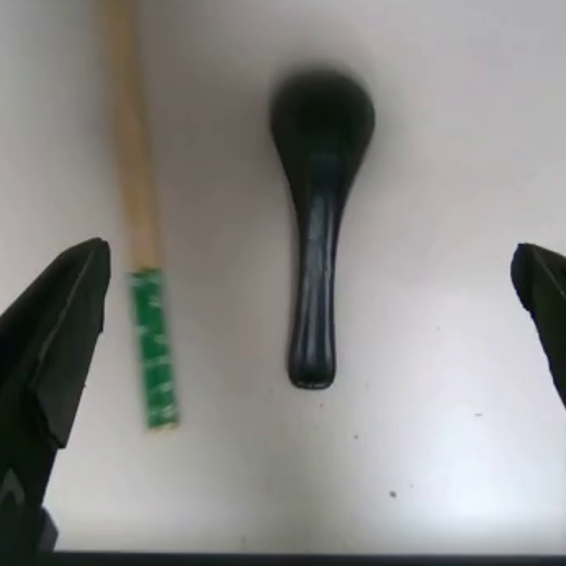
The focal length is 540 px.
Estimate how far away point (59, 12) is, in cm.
24.7
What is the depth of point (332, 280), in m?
0.252
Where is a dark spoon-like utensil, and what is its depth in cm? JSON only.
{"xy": [323, 118], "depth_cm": 24.4}
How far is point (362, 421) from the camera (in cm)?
26.6
